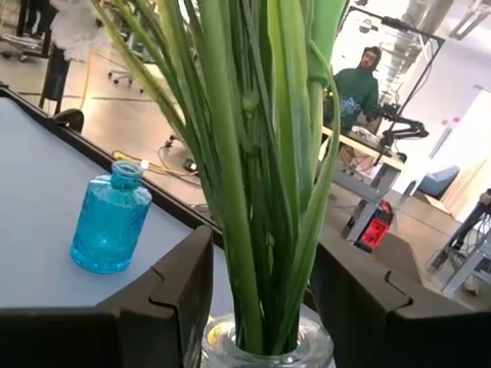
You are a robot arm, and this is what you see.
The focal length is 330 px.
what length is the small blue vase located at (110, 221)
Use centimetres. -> 11.7 cm
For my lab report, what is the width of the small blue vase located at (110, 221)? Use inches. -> 2.4 in
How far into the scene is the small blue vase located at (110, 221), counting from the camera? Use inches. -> 12.4 in
